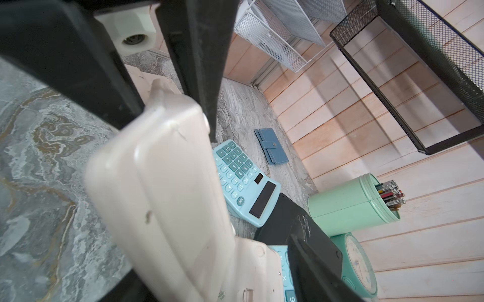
- the face-up teal calculator at column 251, row 191 from gripper fingertips: 22 centimeters
